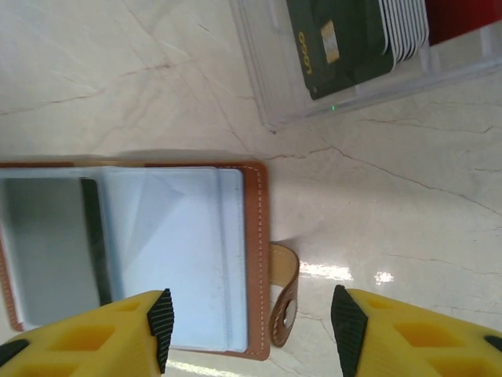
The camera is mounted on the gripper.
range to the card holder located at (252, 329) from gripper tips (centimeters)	7.2
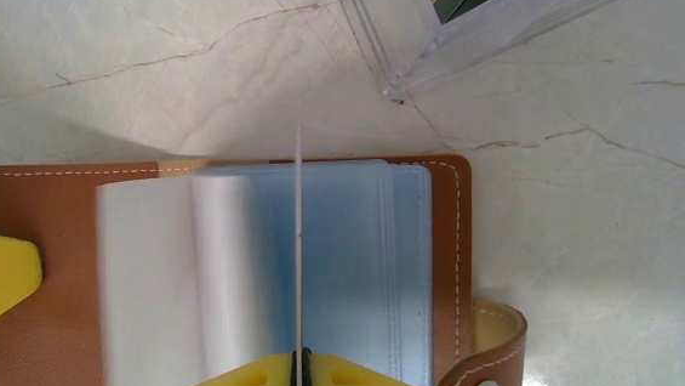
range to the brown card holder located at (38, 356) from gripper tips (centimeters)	10.3
